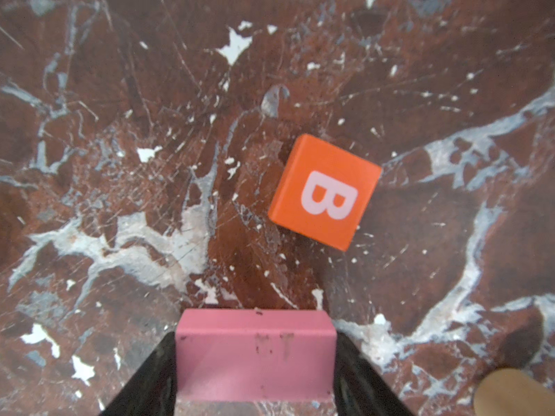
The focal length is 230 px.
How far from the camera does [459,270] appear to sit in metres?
0.110

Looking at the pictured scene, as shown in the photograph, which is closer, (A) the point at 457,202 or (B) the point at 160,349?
(B) the point at 160,349

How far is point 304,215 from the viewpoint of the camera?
0.082m

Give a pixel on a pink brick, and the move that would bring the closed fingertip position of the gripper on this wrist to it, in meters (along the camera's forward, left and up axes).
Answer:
(254, 360), offset (-0.005, -0.002, -0.003)

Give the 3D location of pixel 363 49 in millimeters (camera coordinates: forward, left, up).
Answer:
(92, -31, 55)

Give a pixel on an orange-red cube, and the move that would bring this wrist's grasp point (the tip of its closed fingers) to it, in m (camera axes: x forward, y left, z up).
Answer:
(325,193), offset (-0.011, -0.027, 0.056)

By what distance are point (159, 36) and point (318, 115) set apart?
65 millimetres

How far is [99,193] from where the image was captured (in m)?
0.086

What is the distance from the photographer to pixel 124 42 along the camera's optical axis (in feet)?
0.264

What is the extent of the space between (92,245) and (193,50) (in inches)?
3.24

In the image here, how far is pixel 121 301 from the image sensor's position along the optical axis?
0.306ft

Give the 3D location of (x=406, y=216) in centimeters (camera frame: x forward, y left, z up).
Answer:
(10.4, -5.3, -0.4)

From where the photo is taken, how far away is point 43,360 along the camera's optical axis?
0.302ft

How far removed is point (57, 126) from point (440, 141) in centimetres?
14.9

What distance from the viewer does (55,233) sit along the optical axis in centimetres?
8.6

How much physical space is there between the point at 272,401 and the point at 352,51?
5.08 inches

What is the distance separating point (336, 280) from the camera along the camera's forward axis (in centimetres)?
10.4

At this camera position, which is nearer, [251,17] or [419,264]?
[251,17]
